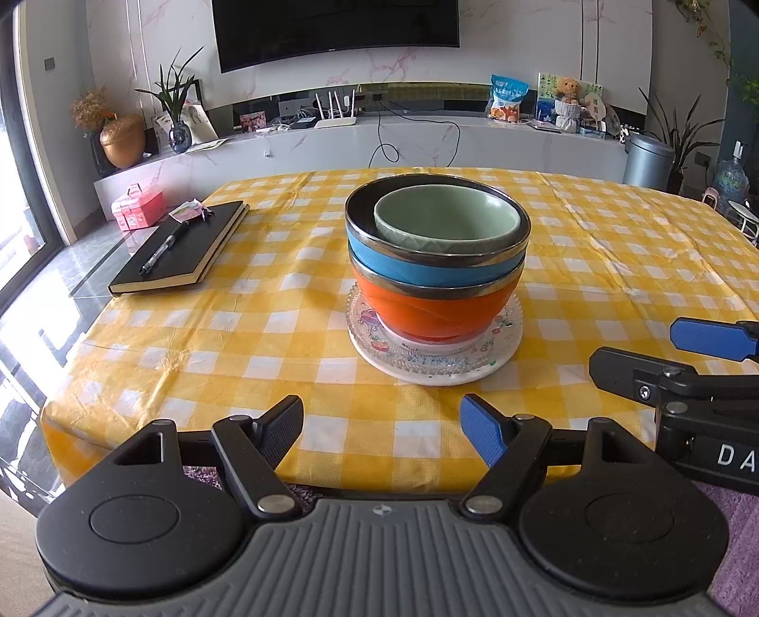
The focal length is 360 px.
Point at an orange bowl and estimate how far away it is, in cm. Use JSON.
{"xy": [425, 318], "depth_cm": 21.3}
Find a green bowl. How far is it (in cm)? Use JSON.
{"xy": [428, 217], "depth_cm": 24.4}
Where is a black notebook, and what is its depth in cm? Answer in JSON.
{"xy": [188, 260], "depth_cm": 36.4}
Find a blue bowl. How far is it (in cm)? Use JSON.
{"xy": [393, 268], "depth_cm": 19.6}
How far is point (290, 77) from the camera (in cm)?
145.0
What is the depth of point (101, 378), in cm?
26.2
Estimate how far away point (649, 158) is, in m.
1.143
